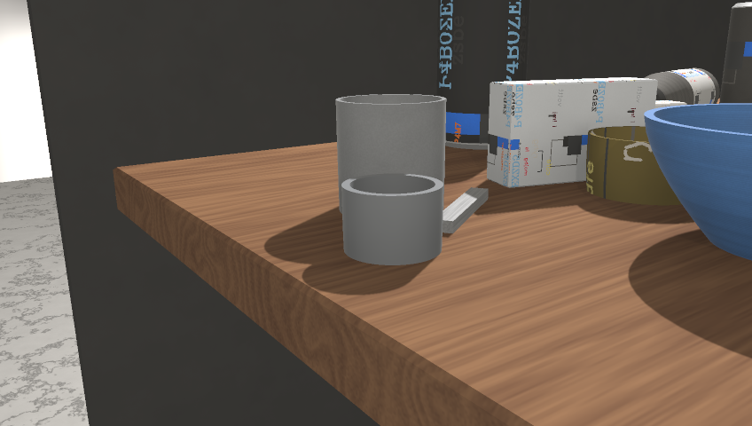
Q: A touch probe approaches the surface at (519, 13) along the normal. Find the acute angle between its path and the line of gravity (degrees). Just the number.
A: 90
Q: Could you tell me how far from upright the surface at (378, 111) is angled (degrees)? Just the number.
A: 0
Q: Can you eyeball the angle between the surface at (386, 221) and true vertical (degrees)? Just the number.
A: 0
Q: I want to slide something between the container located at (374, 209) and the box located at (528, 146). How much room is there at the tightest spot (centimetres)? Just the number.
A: 9.9
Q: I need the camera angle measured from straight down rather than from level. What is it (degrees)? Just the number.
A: 75
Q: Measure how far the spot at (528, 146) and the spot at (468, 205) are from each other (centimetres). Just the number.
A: 7.3
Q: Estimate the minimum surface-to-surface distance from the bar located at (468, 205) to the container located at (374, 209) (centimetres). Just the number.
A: 0.9
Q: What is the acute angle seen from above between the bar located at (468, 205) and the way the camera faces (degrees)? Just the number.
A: 23
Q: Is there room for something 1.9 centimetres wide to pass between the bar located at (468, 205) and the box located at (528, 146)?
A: yes
